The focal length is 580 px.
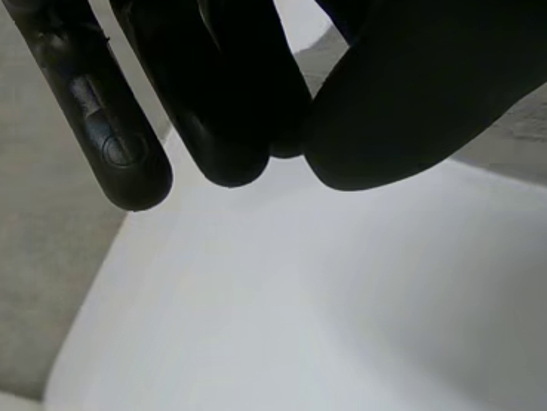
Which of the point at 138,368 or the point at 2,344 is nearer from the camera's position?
the point at 138,368

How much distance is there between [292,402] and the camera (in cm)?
31.5

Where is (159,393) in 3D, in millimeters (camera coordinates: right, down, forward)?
(-88, 146, 457)

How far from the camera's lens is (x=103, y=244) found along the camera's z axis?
740 mm

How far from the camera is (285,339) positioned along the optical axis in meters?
0.347

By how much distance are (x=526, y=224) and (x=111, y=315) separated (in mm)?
498

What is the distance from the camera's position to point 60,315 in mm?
736

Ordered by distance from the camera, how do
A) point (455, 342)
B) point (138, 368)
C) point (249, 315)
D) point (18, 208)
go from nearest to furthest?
point (455, 342)
point (249, 315)
point (138, 368)
point (18, 208)

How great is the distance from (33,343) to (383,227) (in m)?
0.571

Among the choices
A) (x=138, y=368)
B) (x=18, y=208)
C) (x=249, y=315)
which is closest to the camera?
(x=249, y=315)

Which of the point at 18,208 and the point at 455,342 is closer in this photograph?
the point at 455,342

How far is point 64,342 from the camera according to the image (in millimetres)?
742

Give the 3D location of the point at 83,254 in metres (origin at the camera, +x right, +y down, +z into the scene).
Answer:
(-0.234, 0.060, 0.733)

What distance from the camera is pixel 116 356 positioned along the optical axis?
57.2 centimetres

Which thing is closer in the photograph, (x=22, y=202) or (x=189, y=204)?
(x=189, y=204)

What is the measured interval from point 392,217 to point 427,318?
6.6 centimetres

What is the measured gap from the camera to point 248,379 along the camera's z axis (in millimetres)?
362

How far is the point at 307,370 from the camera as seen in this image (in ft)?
1.039

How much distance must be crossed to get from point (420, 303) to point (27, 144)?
1.825 feet

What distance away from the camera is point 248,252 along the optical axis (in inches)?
17.00

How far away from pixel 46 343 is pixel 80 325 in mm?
61

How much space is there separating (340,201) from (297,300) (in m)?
0.066

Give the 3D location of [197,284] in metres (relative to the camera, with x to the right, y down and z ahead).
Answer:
(-0.062, 0.065, 0.485)
